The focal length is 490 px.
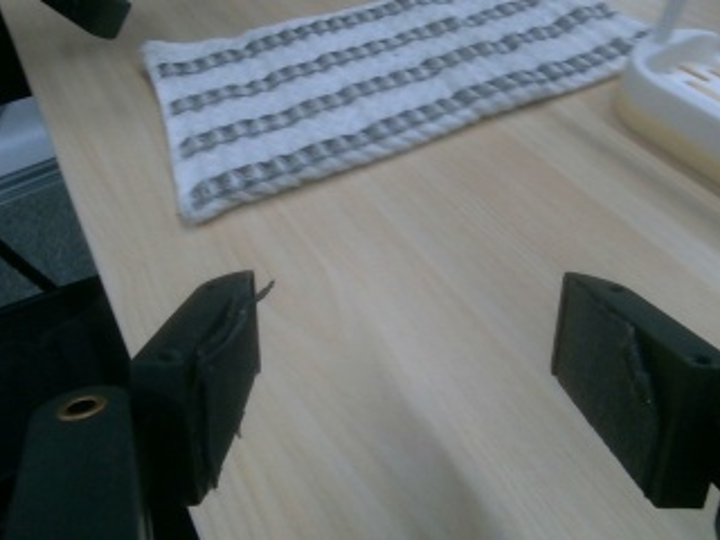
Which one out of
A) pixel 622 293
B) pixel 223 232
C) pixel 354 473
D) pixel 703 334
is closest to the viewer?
pixel 622 293

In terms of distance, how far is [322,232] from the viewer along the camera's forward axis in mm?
200

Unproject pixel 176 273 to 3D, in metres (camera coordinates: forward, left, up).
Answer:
(0.189, 0.071, -0.001)

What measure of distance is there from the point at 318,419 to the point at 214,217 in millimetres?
100

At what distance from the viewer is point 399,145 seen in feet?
0.76

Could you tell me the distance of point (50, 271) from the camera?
3.346 ft

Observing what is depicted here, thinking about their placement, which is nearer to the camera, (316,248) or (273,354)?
(273,354)

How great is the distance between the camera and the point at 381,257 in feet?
0.63

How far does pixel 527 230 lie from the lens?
0.20 meters

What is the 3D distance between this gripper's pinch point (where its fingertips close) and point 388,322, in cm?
6.3

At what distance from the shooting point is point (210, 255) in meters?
0.20

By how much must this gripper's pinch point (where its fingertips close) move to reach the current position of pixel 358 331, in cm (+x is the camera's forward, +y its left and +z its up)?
(5.9, 1.0, -1.5)

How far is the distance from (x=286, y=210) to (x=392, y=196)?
0.05m

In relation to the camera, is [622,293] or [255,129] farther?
[255,129]

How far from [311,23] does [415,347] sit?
232 mm

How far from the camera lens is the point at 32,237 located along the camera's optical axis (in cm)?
107.9

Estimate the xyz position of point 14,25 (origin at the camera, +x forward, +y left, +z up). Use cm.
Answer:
(31.3, 22.2, 15.7)

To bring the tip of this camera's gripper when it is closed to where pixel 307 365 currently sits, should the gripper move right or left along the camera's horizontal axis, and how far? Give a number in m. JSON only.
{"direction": "left", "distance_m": 0.027}

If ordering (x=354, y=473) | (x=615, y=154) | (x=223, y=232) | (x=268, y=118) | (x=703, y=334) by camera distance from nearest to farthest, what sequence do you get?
1. (x=354, y=473)
2. (x=703, y=334)
3. (x=223, y=232)
4. (x=615, y=154)
5. (x=268, y=118)

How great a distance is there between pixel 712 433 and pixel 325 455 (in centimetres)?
10.4

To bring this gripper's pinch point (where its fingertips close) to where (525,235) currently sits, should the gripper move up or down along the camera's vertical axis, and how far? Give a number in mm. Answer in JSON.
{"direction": "up", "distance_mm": 21}

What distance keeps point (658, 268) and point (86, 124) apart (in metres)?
0.27

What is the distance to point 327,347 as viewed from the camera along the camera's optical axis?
0.552 feet

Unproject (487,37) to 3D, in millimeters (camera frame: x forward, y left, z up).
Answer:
(290, -76, 139)

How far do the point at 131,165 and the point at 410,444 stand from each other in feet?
0.59

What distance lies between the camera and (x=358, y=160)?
8.86 inches

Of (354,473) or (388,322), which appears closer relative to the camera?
(354,473)
